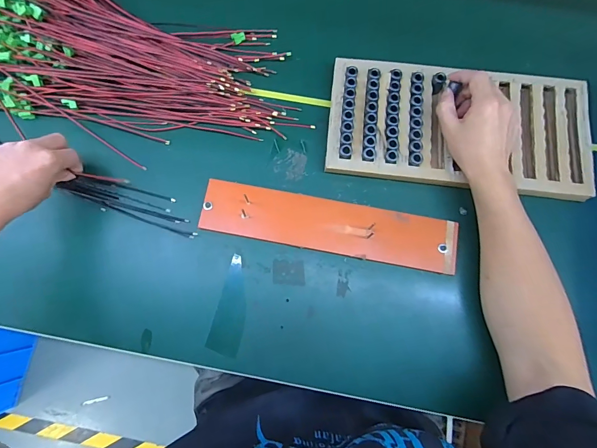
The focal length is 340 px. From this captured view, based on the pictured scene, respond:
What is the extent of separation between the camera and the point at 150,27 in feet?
1.64

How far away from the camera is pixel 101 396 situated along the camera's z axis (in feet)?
3.29

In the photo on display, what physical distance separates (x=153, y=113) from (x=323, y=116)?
0.25m

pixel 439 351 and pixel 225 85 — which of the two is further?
pixel 225 85

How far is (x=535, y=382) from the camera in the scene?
0.37m

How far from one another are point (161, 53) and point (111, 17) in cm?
9.6

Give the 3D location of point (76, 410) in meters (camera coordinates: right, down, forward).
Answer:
(-0.681, 0.571, 0.994)

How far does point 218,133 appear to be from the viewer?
48.1 centimetres

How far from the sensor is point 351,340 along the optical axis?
0.44m

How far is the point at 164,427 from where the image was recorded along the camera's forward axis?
1016mm

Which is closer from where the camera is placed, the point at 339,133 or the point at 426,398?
the point at 426,398

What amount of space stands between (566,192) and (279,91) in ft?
1.36

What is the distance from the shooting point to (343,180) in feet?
1.58

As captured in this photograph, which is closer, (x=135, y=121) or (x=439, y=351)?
(x=439, y=351)

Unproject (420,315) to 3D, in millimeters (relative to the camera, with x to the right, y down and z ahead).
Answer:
(158, 119, 446)

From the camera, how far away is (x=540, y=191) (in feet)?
1.51

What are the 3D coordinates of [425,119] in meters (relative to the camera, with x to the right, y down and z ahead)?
(0.174, -0.144, 0.474)

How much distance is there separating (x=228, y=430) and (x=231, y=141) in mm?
364

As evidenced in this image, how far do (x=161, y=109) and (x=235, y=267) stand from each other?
0.846 ft

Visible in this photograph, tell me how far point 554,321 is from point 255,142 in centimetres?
42.2

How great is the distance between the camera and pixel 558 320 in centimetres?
38.3
